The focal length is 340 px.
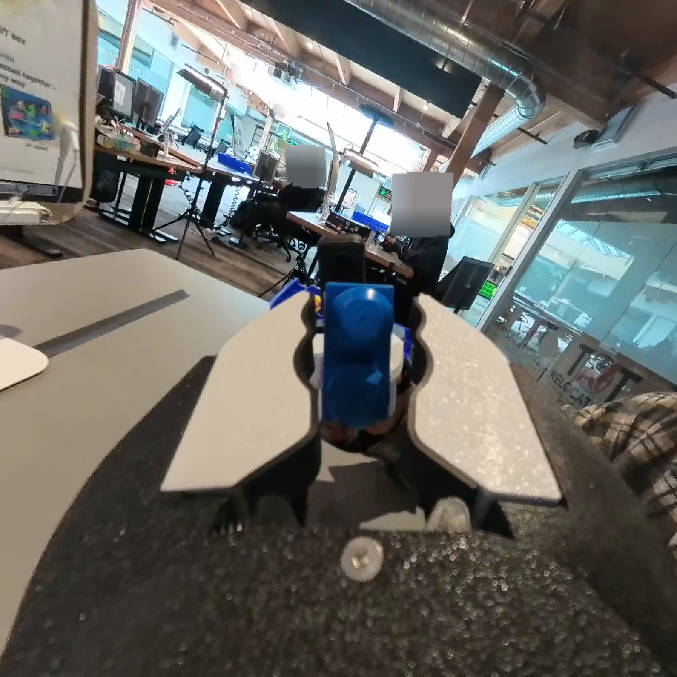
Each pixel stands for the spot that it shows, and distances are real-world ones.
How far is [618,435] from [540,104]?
4.092 m

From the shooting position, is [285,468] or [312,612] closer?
[312,612]

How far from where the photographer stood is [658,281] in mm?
2161

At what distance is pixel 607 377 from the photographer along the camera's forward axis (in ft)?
7.989

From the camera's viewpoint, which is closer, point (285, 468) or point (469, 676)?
point (469, 676)

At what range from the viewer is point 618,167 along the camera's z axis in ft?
9.754

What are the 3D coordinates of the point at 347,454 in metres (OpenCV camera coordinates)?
(0.017, 0.151, 0.462)

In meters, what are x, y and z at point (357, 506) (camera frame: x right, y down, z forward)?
(0.024, 0.185, 0.390)

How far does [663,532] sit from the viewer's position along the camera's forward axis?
0.325m

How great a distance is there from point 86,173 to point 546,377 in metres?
3.570

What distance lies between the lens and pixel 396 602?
46 mm

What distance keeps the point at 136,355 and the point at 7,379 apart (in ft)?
0.406

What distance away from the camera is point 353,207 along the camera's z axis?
4590 mm

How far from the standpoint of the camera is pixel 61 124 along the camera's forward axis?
333 millimetres

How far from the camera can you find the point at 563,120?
4.315 meters

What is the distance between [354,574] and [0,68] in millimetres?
414

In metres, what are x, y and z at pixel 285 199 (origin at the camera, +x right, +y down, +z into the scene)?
(-0.583, -1.650, 4.033)

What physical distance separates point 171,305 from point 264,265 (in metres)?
3.355

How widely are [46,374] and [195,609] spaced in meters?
0.435

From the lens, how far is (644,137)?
2660mm
